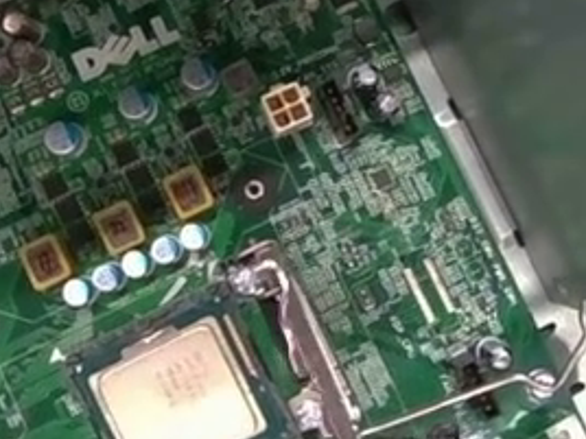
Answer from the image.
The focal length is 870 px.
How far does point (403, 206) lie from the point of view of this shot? 22.2 centimetres.
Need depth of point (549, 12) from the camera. 14.7 centimetres.
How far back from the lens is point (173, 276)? 21.9 centimetres.
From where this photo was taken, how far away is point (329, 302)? 22.1 centimetres.
